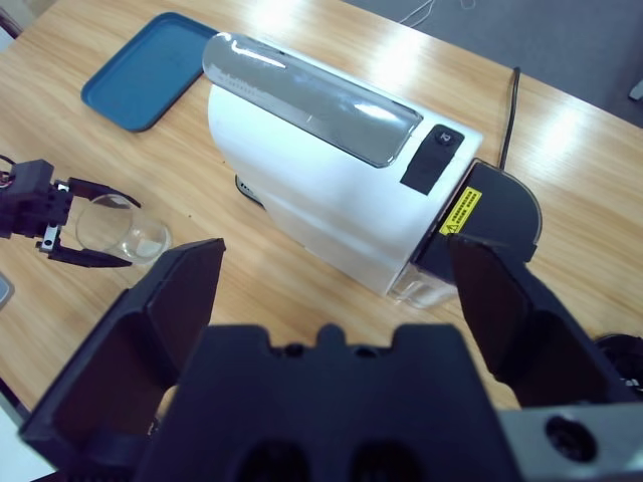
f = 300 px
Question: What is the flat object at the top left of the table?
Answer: a blue tray

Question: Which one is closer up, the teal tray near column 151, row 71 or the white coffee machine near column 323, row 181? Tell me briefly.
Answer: Going with the white coffee machine.

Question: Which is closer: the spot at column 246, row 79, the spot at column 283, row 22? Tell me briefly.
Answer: Should be the spot at column 246, row 79.

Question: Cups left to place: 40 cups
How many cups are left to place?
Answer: 40 cups

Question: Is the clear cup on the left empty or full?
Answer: empty

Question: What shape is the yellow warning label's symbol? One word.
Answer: Triangle

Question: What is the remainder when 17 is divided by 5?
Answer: The remainder is 2.

